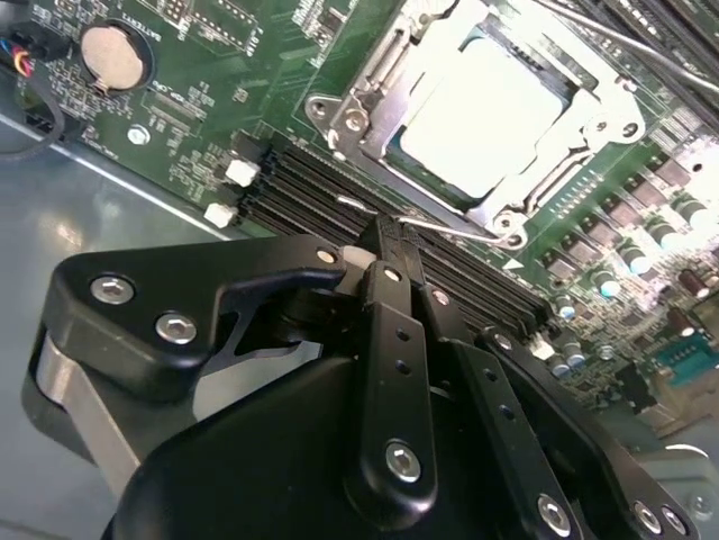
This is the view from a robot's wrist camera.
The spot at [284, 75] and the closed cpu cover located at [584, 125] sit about 103 mm from each other.
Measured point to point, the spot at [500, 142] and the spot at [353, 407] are 114 mm apart.
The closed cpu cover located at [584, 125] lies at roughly 150 mm from the camera.
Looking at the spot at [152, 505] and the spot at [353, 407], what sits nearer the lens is the spot at [152, 505].
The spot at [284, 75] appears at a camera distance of 152 mm.
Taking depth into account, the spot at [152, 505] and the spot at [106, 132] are 158 mm apart.
